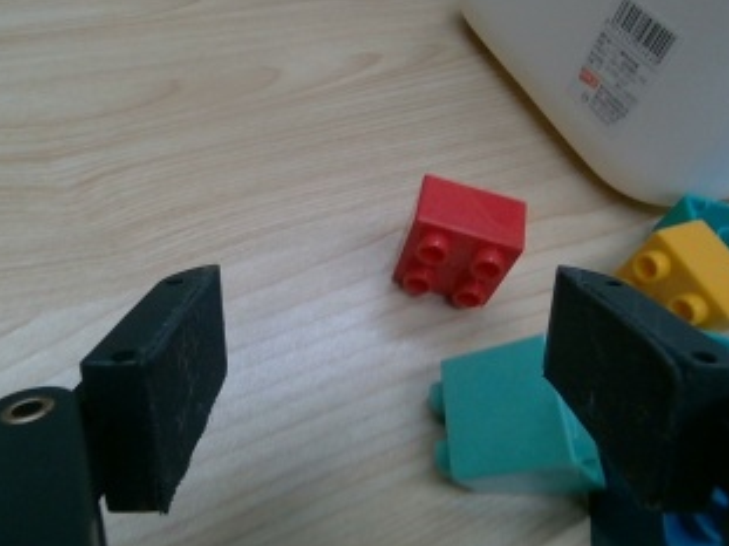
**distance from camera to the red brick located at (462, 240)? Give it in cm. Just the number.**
14.5

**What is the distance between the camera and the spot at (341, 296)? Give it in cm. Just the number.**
16.1

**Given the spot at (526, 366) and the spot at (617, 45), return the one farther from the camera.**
spot at (617, 45)

